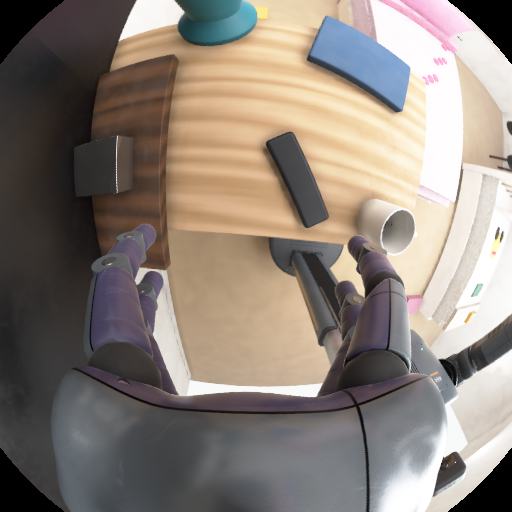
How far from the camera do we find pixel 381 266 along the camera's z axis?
9.0 centimetres

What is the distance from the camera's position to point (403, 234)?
0.30 meters

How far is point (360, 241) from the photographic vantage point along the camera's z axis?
13.1cm

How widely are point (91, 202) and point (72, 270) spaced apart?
149 mm

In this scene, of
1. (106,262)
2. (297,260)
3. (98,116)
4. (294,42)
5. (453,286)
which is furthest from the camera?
(453,286)

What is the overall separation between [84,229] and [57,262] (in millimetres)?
98

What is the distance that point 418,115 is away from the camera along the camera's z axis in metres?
0.24

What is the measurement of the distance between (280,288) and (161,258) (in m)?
1.60

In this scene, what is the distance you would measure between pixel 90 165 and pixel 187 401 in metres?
0.39

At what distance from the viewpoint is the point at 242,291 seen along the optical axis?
6.152 feet

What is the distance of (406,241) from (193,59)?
54.0 centimetres

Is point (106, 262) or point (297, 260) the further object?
point (297, 260)

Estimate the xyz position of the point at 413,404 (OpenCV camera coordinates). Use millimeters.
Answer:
(30, 28, 20)

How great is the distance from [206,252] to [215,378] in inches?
89.59

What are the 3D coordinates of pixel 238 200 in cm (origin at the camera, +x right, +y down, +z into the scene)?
(-3.2, -10.3, 34.5)

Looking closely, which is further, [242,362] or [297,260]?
[242,362]

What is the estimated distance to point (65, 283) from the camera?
23.6 cm

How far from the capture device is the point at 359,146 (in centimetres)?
29.6

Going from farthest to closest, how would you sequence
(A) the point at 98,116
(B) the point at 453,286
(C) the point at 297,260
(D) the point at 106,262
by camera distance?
1. (B) the point at 453,286
2. (C) the point at 297,260
3. (A) the point at 98,116
4. (D) the point at 106,262

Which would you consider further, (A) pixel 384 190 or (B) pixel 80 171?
(A) pixel 384 190

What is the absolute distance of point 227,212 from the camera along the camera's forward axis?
13.96 inches

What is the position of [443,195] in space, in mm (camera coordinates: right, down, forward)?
(1366, -441, 876)

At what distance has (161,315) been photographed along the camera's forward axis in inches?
66.16
